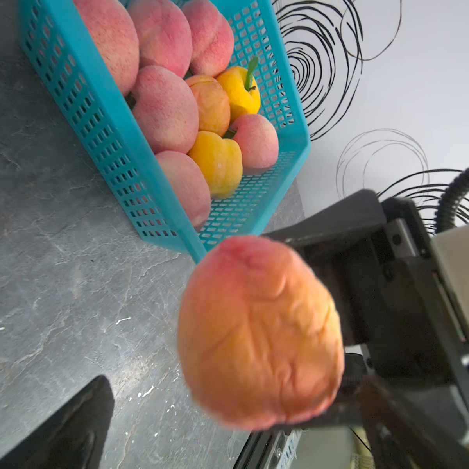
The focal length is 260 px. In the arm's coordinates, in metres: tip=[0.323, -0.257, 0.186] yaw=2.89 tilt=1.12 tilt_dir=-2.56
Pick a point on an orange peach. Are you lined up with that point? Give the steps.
Orange peach: pixel (259, 331)
Where the gripper would land if lowered straight down: (234, 385)
Error right in the image ≈ -0.006 m (measured parallel to the ground, though from here the point appears right of the landing spot)
Error up in the image ≈ 0.019 m
Image right, in the arm's axes = (cos(yaw), sin(yaw)) = (cos(2.89), sin(2.89)) = (-0.969, 0.249)
Image up, in the arm's axes = (-sin(yaw), cos(yaw)) = (-0.249, -0.969)
Move = error right × image right + error up × image up = -0.006 × (-0.969, 0.249) + 0.019 × (-0.249, -0.969) = (0.001, -0.020) m
Goal = tip + move = (0.323, -0.257) + (0.001, -0.020) = (0.324, -0.277) m
Length of the move = √(0.001² + (-0.020)²) = 0.02002 m
Lined up (within 0.02 m)? 0.02002 ≥ 0.02, so no
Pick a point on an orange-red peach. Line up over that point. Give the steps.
Orange-red peach: pixel (163, 28)
Where the gripper would land if lowered straight down: (234, 385)
Error right in the image ≈ 0.032 m (measured parallel to the ground, though from here the point appears left of the landing spot)
Error up in the image ≈ 0.268 m
Image right, in the arm's axes = (cos(yaw), sin(yaw)) = (cos(2.89), sin(2.89)) = (-0.969, 0.249)
Image up, in the arm's axes = (-sin(yaw), cos(yaw)) = (-0.249, -0.969)
Move = error right × image right + error up × image up = 0.032 × (-0.969, 0.249) + 0.268 × (-0.249, -0.969) = (-0.098, -0.252) m
Goal = tip + move = (0.323, -0.257) + (-0.098, -0.252) = (0.225, -0.509) m
Length of the move = √((-0.098)² + (-0.252)²) = 0.270 m
Already lined up (within 0.02 m)? 0.270 ≥ 0.02, so no
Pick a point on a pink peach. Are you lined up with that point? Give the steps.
Pink peach: pixel (165, 110)
Where the gripper would land if lowered straight down: (234, 385)
Error right in the image ≈ 0.040 m (measured parallel to the ground, though from here the point appears left of the landing spot)
Error up in the image ≈ 0.187 m
Image right, in the arm's axes = (cos(yaw), sin(yaw)) = (cos(2.89), sin(2.89)) = (-0.969, 0.249)
Image up, in the arm's axes = (-sin(yaw), cos(yaw)) = (-0.249, -0.969)
Move = error right × image right + error up × image up = 0.040 × (-0.969, 0.249) + 0.187 × (-0.249, -0.969) = (-0.085, -0.171) m
Goal = tip + move = (0.323, -0.257) + (-0.085, -0.171) = (0.238, -0.428) m
Length of the move = √((-0.085)² + (-0.171)²) = 0.191 m
Lined up (within 0.02 m)? 0.191 ≥ 0.02, so no
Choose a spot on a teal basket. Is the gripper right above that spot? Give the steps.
Teal basket: pixel (92, 124)
Where the gripper would land if lowered straight down: (234, 385)
Error right in the image ≈ -0.007 m
Error up in the image ≈ 0.156 m
Image right, in the arm's axes = (cos(yaw), sin(yaw)) = (cos(2.89), sin(2.89)) = (-0.969, 0.249)
Image up, in the arm's axes = (-sin(yaw), cos(yaw)) = (-0.249, -0.969)
Move = error right × image right + error up × image up = -0.007 × (-0.969, 0.249) + 0.156 × (-0.249, -0.969) = (-0.032, -0.153) m
Goal = tip + move = (0.323, -0.257) + (-0.032, -0.153) = (0.291, -0.410) m
Length of the move = √((-0.032)² + (-0.153)²) = 0.156 m
Lined up (within 0.02 m)? 0.156 ≥ 0.02, so no
